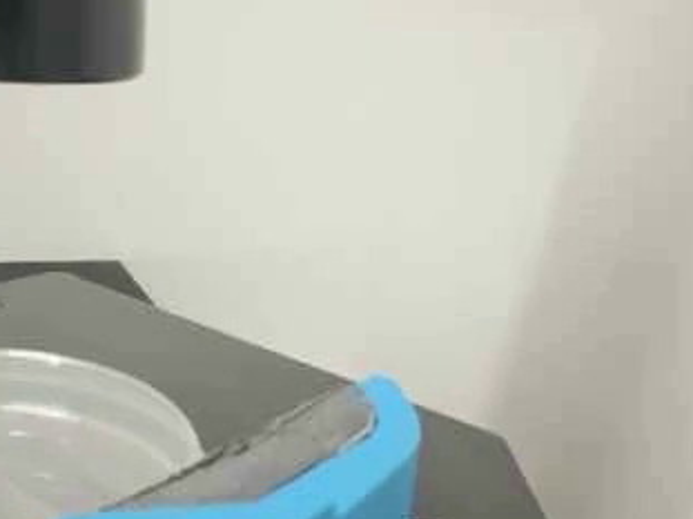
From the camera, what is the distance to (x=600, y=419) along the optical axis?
1.156 ft

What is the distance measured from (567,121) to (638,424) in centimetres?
10.7

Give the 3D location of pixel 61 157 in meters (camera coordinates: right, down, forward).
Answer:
(-0.224, -0.081, 0.746)

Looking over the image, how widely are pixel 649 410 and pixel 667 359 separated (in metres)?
0.02

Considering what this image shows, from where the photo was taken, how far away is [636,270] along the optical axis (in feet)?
1.09

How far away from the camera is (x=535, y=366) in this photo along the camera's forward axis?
0.38 m

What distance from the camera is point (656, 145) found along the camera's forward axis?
320 millimetres

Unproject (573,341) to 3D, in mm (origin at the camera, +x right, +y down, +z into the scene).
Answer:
(82, 30, 363)

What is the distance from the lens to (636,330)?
335mm

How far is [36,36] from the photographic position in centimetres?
14.2

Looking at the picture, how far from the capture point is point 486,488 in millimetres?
185

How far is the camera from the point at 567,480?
368 mm

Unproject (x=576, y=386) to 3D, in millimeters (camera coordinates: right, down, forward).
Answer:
(83, 46, 363)

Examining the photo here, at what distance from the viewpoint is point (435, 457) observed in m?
0.19
